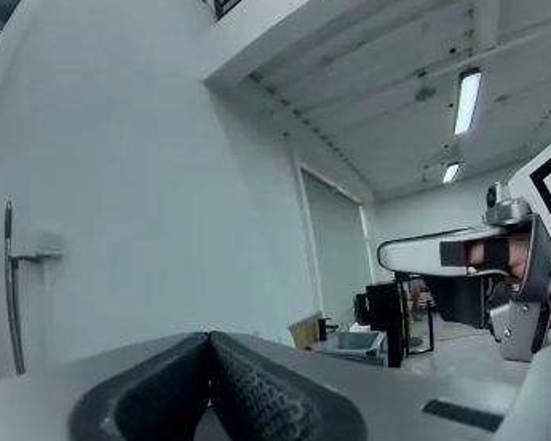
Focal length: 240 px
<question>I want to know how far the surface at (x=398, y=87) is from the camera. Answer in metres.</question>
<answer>2.45 m</answer>
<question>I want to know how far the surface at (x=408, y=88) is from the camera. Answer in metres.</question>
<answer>2.49 m</answer>
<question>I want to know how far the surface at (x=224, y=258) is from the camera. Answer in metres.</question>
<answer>1.36 m</answer>
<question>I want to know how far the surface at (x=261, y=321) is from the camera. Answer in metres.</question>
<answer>1.55 m</answer>
